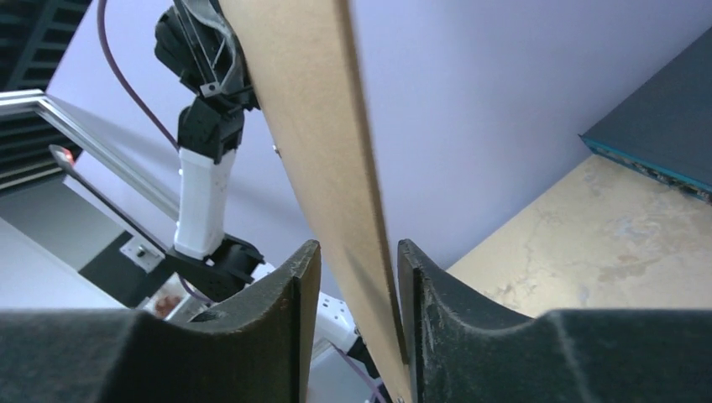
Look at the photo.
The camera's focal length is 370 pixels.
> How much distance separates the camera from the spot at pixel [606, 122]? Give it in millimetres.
640 millimetres
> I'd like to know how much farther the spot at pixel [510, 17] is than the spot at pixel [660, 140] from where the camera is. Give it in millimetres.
155 millimetres
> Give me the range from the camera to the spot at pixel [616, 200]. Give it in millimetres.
559 millimetres
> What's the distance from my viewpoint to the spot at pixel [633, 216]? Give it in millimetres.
511 millimetres
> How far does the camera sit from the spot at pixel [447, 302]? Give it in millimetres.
81 millimetres
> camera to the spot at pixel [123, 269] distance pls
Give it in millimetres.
1196 millimetres
